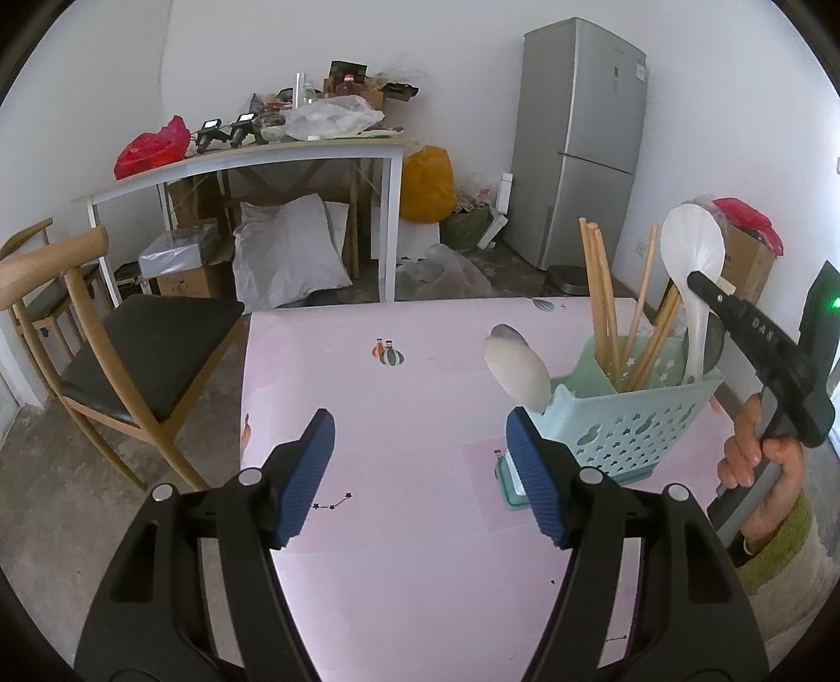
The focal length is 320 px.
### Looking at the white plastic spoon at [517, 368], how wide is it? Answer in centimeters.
3 cm

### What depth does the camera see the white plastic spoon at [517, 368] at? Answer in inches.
7 in

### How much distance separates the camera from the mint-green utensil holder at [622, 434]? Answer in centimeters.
20 cm

